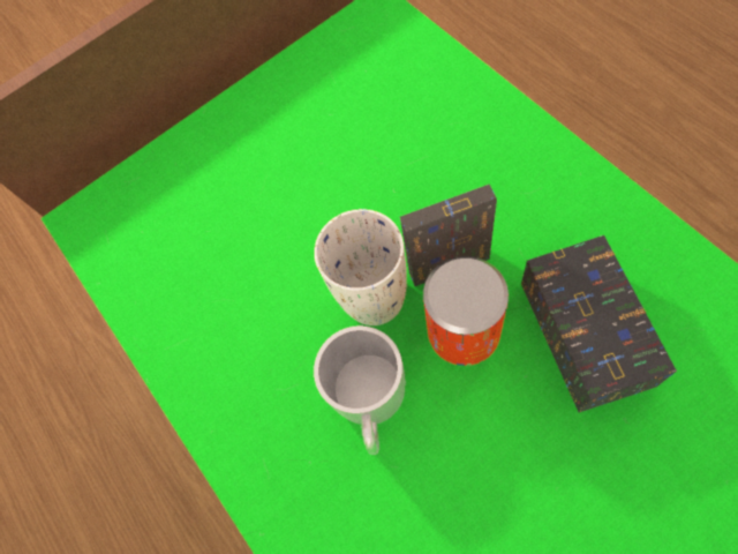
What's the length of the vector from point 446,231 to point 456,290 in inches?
2.5

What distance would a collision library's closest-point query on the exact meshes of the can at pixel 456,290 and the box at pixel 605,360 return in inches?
1.5

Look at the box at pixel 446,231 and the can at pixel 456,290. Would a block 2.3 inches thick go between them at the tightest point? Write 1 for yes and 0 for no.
0

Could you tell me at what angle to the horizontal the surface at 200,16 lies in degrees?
90

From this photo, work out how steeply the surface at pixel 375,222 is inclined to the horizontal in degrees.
90

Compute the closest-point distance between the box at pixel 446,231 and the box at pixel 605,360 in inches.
1.7

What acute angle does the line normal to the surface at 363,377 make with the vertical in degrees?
0

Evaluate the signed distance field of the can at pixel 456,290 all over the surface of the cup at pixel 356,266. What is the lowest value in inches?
1.0

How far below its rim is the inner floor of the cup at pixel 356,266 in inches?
4.4

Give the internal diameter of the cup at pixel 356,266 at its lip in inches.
3.1

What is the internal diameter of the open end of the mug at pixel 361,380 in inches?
2.9

